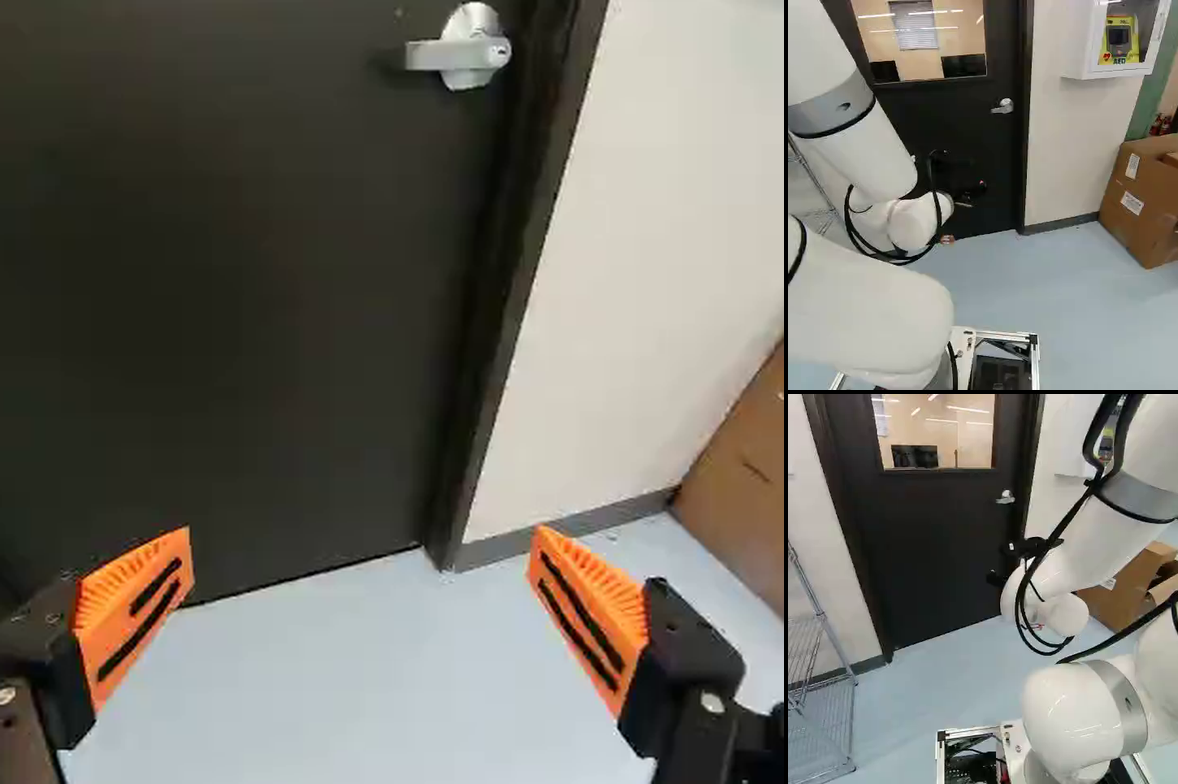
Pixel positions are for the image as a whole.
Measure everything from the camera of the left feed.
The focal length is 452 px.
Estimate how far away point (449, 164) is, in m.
0.604
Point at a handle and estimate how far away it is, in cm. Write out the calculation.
Position in the image: (462, 50)
Opposite edges: (442, 29), (484, 87)
Size in the image = sqrt((484 - 442)^2 + (87 - 29)^2) = 72 px
Physical size: about 7.9 cm
Distance from the camera = focal length * physical size / size in the image = 452 * 7.9 / 72 = 49.6 cm
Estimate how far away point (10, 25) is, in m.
0.408
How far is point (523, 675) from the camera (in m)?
0.918
